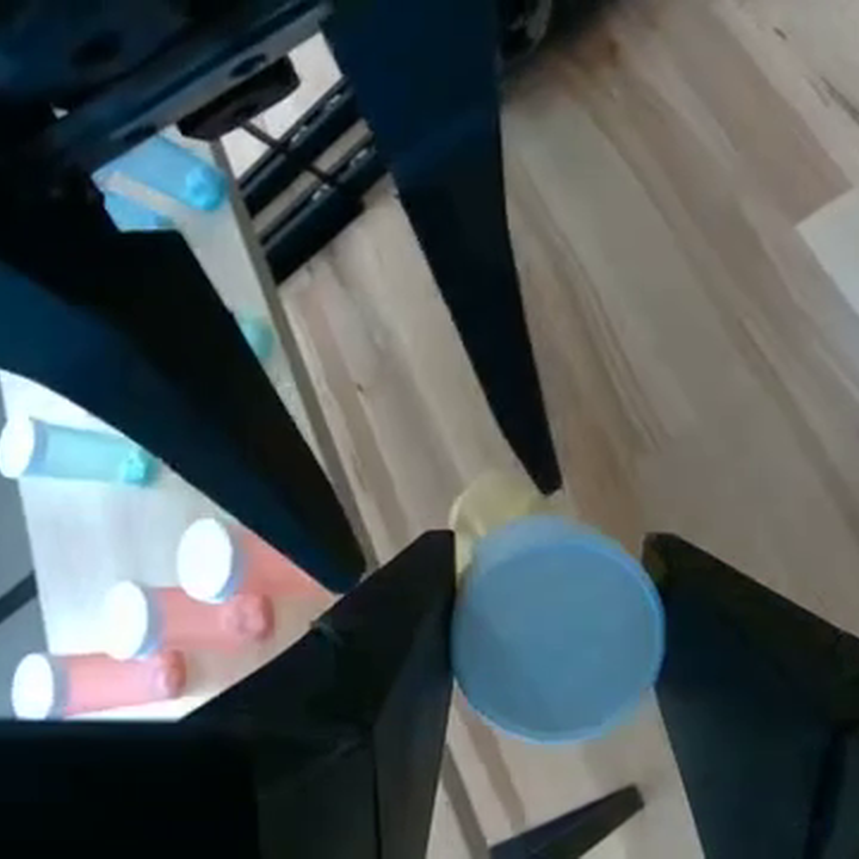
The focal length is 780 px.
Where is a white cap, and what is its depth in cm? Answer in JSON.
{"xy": [208, 561], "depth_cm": 25.1}
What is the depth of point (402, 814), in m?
0.07
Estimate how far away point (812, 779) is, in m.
0.06
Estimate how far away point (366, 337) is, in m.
0.51
